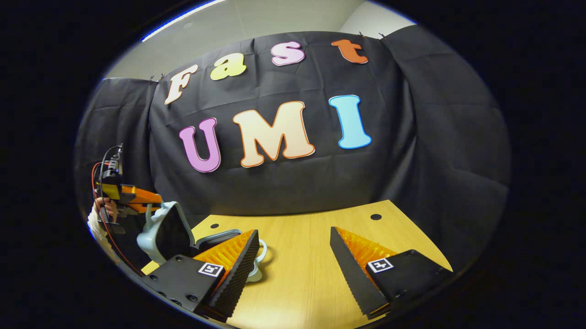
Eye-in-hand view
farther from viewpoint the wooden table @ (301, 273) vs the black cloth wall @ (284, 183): The black cloth wall.
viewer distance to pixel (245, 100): 0.670 m.
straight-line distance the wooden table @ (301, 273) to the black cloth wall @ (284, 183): 0.493 m.
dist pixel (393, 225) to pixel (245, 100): 1.007 m.
